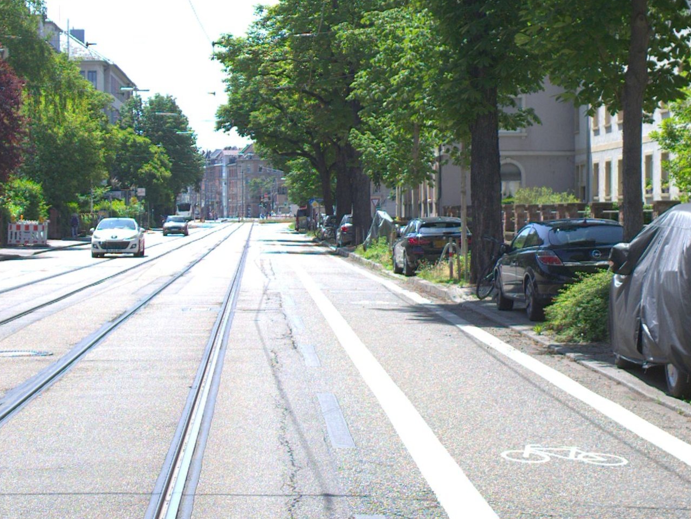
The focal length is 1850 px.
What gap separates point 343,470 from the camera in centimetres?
1129

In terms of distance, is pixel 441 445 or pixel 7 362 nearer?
pixel 441 445

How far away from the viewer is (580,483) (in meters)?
11.1

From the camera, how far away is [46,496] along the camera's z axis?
998 centimetres

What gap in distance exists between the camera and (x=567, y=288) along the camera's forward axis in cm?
2562

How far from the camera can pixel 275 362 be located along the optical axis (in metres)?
19.2

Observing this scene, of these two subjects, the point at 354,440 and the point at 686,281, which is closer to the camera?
the point at 354,440

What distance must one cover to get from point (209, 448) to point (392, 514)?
2.80 meters

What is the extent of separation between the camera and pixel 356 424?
13406mm

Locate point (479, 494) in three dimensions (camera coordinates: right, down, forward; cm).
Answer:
(76, 133, 1057)

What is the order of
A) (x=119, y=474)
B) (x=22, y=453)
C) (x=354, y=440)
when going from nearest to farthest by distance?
(x=119, y=474) → (x=22, y=453) → (x=354, y=440)

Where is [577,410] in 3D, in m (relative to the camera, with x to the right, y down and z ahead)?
(1.90, 1.23, 15.19)

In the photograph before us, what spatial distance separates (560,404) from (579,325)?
704cm

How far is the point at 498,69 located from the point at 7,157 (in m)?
38.7

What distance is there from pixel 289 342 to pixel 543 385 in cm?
542

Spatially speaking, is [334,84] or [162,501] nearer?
[162,501]

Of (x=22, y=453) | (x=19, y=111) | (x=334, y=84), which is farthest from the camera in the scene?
(x=334, y=84)

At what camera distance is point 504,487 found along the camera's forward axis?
1083 cm

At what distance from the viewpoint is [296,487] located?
1052 centimetres

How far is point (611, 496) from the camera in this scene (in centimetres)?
1066

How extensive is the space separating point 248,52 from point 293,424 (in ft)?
210

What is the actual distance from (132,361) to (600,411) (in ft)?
18.9

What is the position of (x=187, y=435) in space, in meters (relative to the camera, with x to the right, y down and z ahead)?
(-1.10, 1.22, 12.89)
